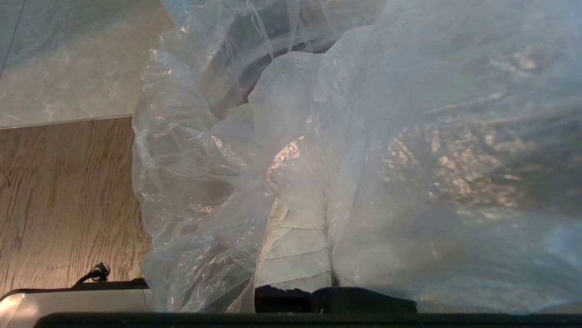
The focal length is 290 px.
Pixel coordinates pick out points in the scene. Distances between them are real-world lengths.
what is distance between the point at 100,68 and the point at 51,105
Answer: 0.173m
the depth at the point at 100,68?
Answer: 0.873m
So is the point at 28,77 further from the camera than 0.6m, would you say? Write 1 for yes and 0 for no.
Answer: 1
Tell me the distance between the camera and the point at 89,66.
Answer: 0.878m
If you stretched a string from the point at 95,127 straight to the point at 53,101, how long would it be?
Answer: 0.171m
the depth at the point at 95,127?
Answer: 0.805m
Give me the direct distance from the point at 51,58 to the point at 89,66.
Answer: 0.137m
